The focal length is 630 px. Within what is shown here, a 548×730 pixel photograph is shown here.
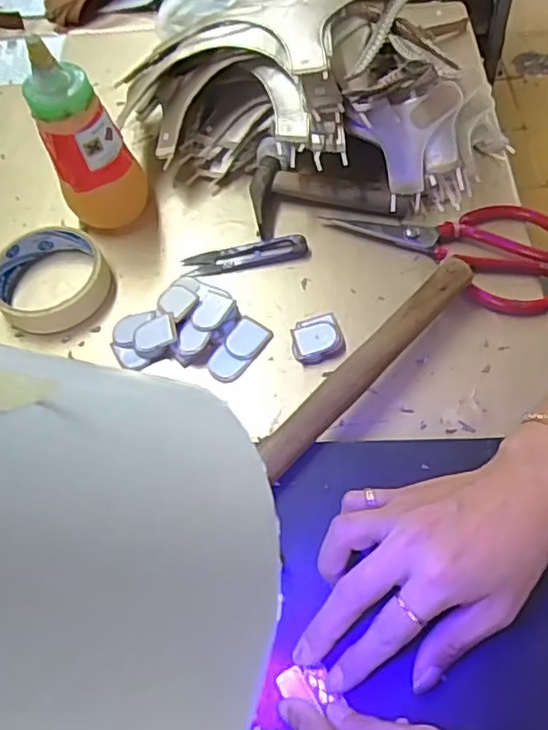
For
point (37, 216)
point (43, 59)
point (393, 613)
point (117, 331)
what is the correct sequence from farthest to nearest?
1. point (37, 216)
2. point (117, 331)
3. point (43, 59)
4. point (393, 613)

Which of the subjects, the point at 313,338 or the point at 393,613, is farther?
the point at 313,338

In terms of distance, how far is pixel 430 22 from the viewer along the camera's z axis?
0.630 m

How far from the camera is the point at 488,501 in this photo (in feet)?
1.083

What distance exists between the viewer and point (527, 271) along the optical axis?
1.556ft

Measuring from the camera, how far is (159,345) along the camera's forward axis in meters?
0.459

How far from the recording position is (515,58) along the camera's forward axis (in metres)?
1.625

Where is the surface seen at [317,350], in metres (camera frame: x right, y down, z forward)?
(0.032, -0.011, 0.448)

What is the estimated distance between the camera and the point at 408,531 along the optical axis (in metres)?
0.329

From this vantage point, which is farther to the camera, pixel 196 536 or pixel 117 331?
pixel 117 331

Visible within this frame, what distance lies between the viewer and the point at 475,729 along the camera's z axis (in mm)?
323

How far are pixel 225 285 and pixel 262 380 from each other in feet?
0.288

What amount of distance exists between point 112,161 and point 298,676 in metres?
0.373

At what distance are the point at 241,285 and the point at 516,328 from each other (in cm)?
21.1

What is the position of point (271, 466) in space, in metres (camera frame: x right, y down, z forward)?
(-0.001, 0.061, 0.381)

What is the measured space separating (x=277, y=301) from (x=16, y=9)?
510mm

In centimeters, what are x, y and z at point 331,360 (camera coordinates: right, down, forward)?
(4.2, -0.3, 45.4)

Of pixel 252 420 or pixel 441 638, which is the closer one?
pixel 441 638

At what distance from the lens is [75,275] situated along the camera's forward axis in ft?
1.672

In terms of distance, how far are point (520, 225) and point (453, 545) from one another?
29.6cm

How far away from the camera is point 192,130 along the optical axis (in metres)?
0.541

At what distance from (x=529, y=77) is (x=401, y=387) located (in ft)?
4.967

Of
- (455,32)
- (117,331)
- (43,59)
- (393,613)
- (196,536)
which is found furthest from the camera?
(455,32)
